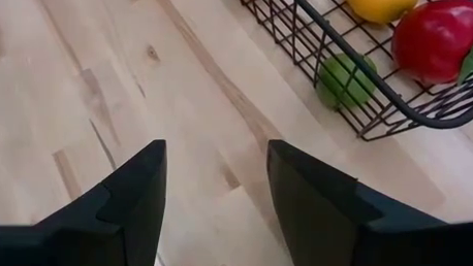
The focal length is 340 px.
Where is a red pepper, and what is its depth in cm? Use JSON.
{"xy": [443, 35], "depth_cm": 25.0}
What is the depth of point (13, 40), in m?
0.36
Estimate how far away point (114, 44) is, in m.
0.35
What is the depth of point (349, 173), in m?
0.28
